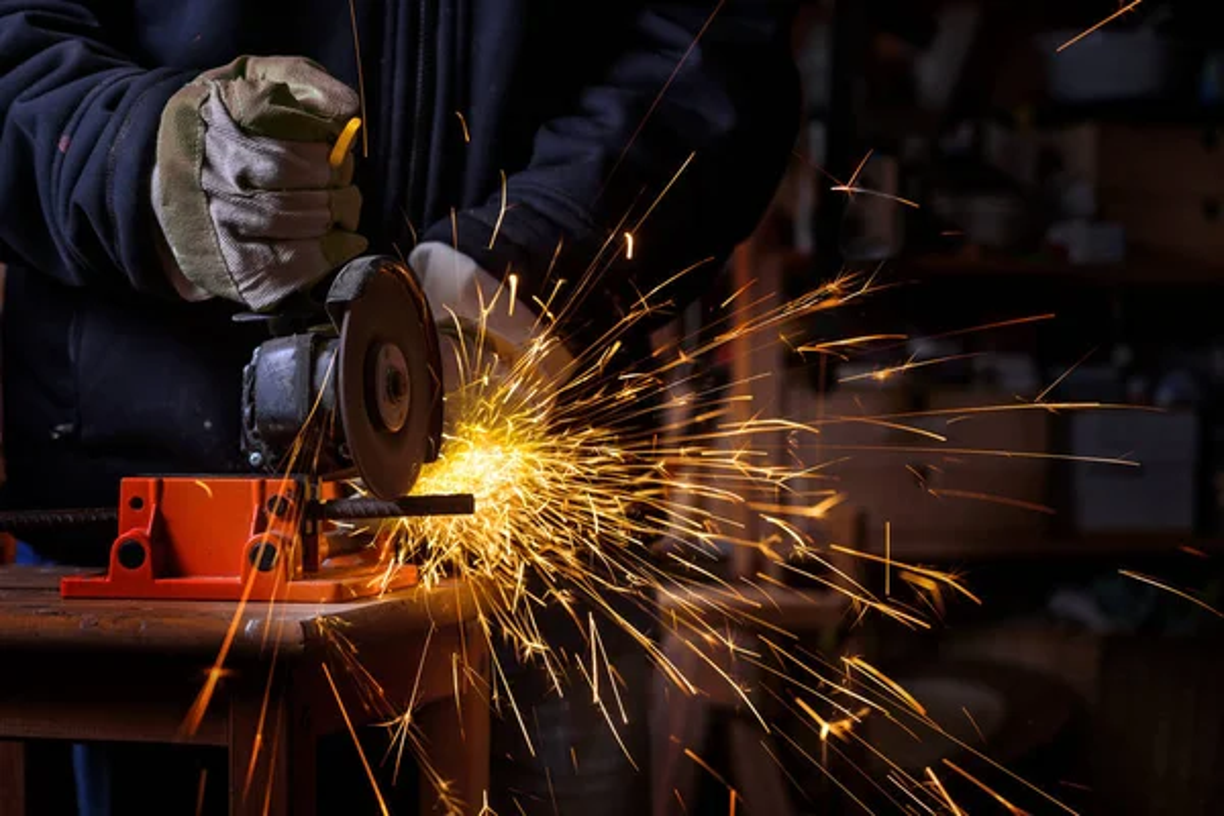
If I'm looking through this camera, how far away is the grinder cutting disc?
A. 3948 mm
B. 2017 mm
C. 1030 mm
C.
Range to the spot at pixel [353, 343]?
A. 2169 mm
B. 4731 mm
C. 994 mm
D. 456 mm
C.
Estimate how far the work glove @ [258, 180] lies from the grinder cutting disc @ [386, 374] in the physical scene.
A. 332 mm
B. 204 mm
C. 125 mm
C.
